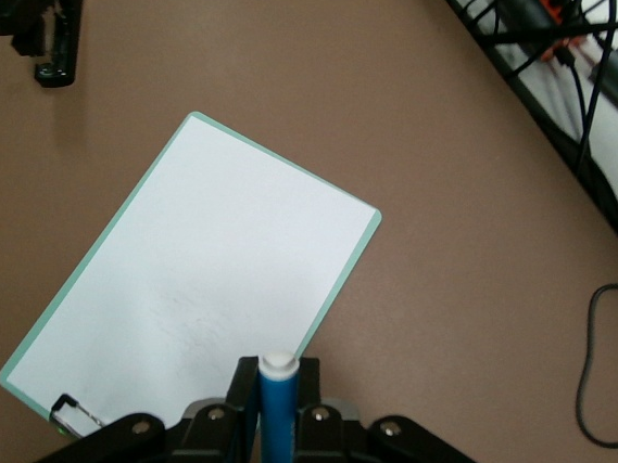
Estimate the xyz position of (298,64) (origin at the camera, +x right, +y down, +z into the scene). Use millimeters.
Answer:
(-11, -173, 435)

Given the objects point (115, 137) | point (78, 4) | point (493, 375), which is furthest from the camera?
point (78, 4)

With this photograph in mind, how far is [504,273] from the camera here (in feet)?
1.21

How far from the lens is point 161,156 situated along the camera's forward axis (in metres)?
0.42

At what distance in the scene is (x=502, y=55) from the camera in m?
0.43

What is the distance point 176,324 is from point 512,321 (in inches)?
11.46

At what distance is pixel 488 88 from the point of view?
41.3cm

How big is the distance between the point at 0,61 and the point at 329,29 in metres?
0.36

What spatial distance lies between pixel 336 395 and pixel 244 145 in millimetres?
246

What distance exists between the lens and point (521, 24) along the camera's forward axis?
1.338 ft

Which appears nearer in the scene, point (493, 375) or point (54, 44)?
point (493, 375)

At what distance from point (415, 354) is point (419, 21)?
1.109ft

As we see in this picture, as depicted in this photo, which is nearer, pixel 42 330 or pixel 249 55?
pixel 42 330

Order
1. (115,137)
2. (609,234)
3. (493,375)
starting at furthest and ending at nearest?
1. (115,137)
2. (609,234)
3. (493,375)

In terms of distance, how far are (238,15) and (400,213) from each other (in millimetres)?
280

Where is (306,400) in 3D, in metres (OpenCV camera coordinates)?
(-0.001, 0.052, 0.128)

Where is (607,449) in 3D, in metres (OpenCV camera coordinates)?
(0.234, 0.171, 0.327)

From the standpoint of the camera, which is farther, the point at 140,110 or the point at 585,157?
the point at 140,110

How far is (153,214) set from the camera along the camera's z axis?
400 mm

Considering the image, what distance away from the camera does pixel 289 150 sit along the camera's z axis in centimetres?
41.0

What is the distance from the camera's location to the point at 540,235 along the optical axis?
374 mm

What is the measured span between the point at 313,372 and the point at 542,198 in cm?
32.7

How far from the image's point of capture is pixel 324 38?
441 mm
